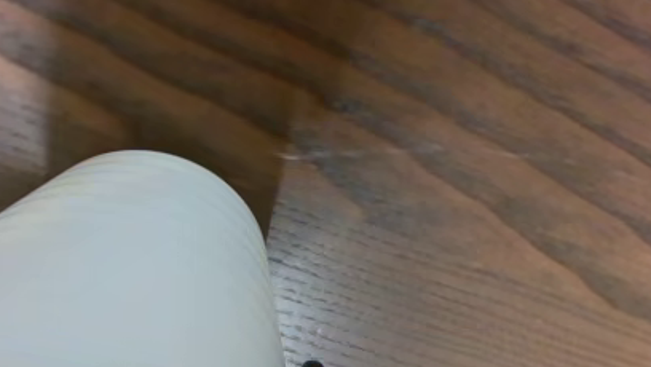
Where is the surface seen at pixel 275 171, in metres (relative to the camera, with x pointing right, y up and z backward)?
(-0.012, 0.003, -0.123)

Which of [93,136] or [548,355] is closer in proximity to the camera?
[93,136]

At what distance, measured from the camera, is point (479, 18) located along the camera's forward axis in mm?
113

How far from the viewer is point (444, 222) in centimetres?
13.4

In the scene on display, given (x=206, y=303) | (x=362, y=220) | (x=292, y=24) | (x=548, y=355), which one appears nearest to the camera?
(x=206, y=303)

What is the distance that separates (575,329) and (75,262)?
0.462ft

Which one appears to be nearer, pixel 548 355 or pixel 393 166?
pixel 393 166

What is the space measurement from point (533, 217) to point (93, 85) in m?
0.111

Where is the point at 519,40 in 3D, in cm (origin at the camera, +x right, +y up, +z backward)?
(4.1, 3.0, -11.6)

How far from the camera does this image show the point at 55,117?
11.2 cm

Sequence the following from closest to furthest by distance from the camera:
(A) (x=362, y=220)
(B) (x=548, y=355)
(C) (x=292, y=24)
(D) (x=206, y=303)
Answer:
1. (D) (x=206, y=303)
2. (C) (x=292, y=24)
3. (A) (x=362, y=220)
4. (B) (x=548, y=355)

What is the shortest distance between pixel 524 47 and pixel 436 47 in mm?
19

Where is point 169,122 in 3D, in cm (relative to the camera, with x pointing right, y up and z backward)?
(-3.5, 1.4, -11.5)

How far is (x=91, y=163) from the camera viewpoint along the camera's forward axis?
10.9 centimetres

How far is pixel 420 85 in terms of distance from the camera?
0.386 ft

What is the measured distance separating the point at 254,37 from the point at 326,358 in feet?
0.306

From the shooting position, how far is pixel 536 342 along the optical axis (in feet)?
0.511

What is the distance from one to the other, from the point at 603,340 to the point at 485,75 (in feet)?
0.305

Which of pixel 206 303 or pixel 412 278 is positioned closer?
pixel 206 303

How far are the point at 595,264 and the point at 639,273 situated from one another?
1.3cm

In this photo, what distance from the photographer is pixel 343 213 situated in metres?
0.130

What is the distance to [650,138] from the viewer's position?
129mm

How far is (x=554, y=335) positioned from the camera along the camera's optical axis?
15.6 centimetres
